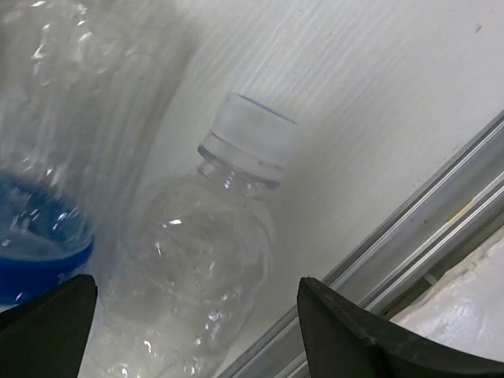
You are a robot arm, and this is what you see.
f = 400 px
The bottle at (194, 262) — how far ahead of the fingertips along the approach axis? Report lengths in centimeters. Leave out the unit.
3.5
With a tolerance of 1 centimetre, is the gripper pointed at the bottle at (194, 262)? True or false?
False
